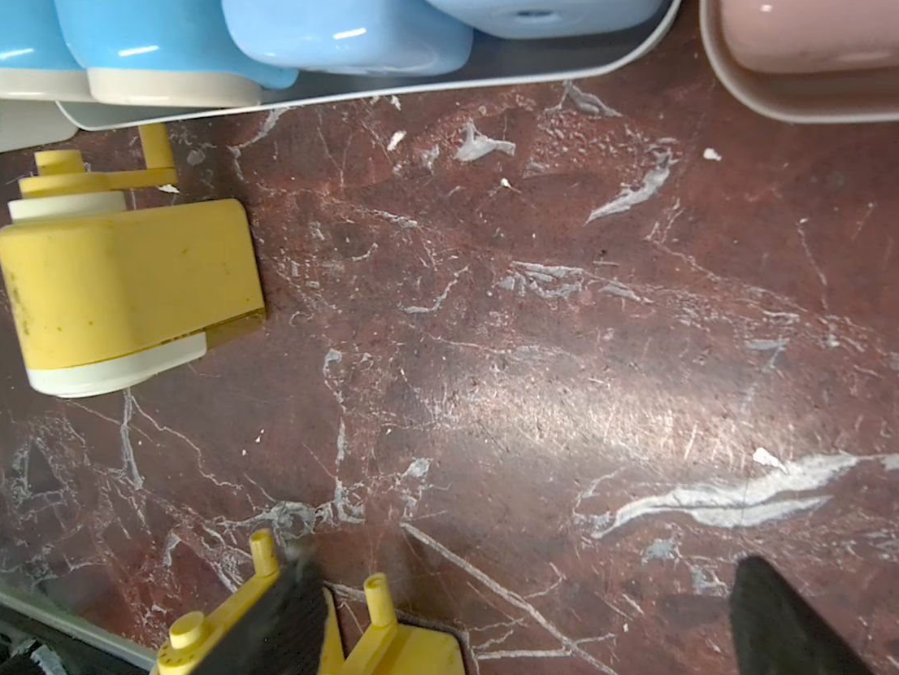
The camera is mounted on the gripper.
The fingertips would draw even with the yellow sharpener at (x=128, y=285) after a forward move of 12.5 cm.
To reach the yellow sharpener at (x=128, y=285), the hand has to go left.
